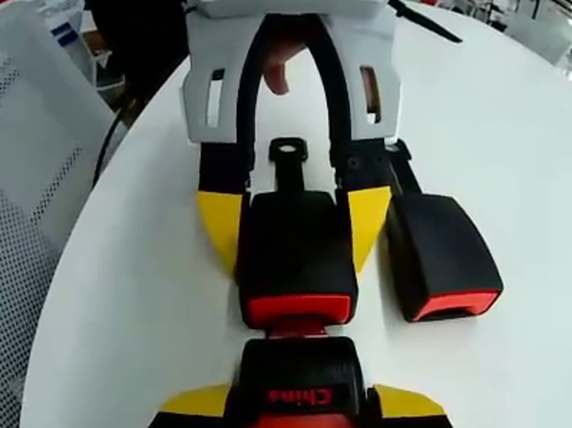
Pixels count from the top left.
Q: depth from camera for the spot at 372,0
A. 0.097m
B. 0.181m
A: A. 0.097m
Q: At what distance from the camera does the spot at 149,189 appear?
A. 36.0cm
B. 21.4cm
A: B. 21.4cm
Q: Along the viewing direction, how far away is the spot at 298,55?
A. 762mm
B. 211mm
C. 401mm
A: C. 401mm
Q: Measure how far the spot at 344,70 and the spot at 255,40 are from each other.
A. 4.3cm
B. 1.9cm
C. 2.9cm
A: A. 4.3cm
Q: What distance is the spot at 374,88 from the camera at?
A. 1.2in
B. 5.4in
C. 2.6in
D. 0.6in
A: B. 5.4in
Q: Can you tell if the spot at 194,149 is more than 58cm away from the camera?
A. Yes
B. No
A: B. No
